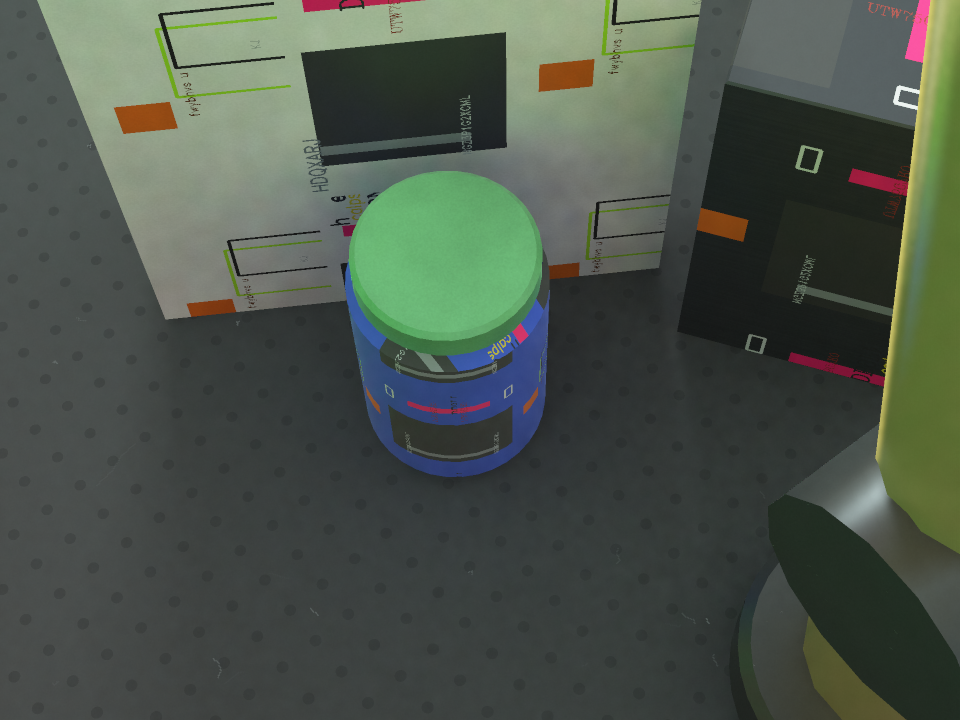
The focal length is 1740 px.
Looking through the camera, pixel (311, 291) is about 69 centimetres away.
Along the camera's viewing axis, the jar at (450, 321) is 56 centimetres out.
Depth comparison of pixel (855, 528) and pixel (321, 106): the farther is pixel (321, 106).
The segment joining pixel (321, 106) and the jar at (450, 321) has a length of 8 centimetres.
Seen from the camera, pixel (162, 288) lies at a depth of 68 centimetres.
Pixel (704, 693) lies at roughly 63 centimetres from the camera.
